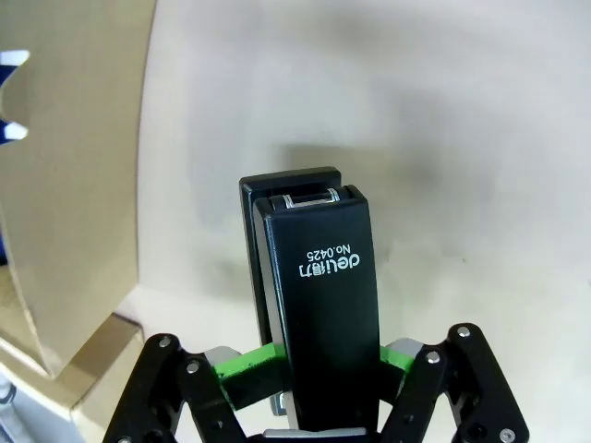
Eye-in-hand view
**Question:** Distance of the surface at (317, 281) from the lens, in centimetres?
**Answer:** 9.6 centimetres

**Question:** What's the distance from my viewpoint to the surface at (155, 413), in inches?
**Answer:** 3.4 inches

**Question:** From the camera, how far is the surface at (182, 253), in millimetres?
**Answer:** 172 millimetres

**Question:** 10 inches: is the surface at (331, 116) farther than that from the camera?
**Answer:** no

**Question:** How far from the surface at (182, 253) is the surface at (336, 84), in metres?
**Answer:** 0.114 metres

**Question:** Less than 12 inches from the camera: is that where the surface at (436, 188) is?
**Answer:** yes

